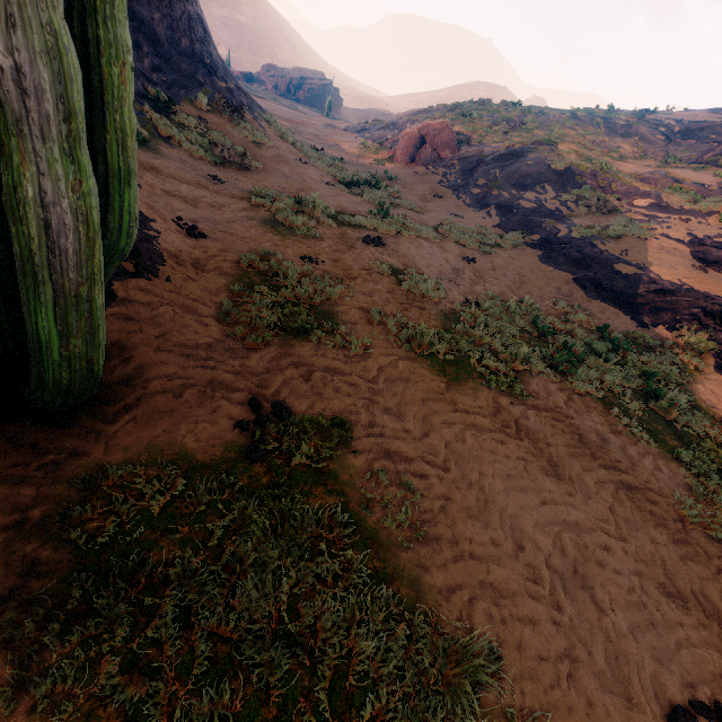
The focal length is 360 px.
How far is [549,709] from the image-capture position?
2381 millimetres

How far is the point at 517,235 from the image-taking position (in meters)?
14.0

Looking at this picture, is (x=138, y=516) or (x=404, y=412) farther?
(x=404, y=412)

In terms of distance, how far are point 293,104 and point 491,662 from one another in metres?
62.8

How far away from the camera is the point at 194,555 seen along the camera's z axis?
2428 millimetres

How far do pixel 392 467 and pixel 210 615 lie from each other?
1.92 meters

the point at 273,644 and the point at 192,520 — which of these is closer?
the point at 273,644

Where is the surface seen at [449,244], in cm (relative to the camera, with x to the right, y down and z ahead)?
(293, -387, 1196)

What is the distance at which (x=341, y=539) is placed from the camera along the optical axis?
2846 mm

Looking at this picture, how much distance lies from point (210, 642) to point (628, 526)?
428 cm

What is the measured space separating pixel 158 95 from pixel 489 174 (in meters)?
15.3

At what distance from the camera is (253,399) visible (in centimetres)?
365

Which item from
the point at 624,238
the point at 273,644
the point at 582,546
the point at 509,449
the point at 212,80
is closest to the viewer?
the point at 273,644

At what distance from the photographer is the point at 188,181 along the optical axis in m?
8.50

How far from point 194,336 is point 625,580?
504 centimetres

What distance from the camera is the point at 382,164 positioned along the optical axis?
21516 millimetres

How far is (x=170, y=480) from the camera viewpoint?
108 inches

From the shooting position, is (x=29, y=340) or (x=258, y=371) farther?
(x=258, y=371)

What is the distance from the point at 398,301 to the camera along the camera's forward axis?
695 centimetres

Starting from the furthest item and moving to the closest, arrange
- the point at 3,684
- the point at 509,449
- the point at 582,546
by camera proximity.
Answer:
the point at 509,449 → the point at 582,546 → the point at 3,684

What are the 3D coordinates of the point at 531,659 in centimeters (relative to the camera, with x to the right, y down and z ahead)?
(122, 213, 258)

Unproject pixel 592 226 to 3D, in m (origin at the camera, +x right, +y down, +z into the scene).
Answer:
(8.67, -5.04, 13.50)

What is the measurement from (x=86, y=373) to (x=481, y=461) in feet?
12.3
